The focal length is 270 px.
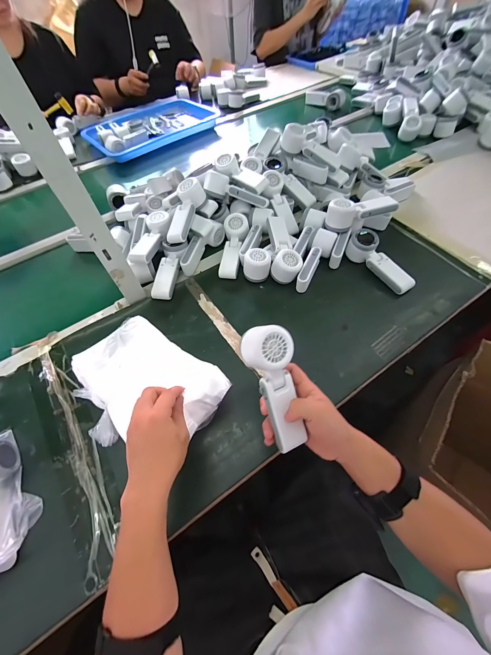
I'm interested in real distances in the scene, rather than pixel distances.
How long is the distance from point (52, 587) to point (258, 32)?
2.162 meters

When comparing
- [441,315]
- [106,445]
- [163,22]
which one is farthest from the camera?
[163,22]

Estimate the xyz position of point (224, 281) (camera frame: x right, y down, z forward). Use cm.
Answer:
(-4.6, -10.3, 61.7)

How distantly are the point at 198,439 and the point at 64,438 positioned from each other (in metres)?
0.227

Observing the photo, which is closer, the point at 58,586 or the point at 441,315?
the point at 58,586

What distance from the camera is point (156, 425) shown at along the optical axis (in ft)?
1.046

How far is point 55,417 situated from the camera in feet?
1.568

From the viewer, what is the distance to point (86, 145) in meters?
1.106

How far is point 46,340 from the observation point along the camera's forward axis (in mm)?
564

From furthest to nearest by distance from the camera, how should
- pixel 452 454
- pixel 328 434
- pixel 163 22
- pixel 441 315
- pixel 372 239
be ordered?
pixel 163 22, pixel 452 454, pixel 372 239, pixel 441 315, pixel 328 434

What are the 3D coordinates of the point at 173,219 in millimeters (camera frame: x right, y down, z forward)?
(-163, -246, 624)

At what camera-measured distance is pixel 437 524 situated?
32.0 centimetres

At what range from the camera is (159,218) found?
2.127 feet

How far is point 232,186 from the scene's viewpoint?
0.667 m

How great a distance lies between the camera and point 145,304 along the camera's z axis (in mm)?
582

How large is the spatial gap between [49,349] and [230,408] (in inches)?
15.15

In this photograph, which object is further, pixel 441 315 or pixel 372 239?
pixel 372 239

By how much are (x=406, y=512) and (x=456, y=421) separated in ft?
3.165

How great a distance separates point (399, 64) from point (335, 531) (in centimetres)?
156.2

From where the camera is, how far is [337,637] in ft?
1.111

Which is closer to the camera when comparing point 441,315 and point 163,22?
point 441,315

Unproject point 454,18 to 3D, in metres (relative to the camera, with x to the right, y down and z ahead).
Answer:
(0.813, -1.201, 1.068)

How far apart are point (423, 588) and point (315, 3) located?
7.014 ft
